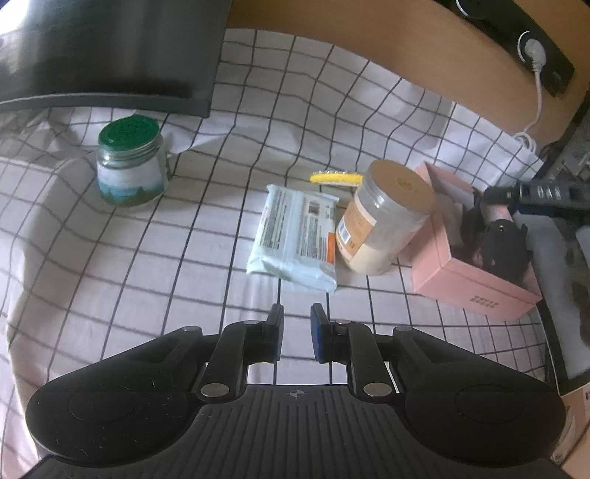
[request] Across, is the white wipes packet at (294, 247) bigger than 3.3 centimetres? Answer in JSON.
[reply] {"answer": true}
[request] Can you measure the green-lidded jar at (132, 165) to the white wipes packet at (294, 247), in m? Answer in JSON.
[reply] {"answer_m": 0.175}
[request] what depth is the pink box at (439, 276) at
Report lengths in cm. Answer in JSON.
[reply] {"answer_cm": 26.3}
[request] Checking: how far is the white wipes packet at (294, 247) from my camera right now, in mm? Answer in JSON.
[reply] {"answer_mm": 266}
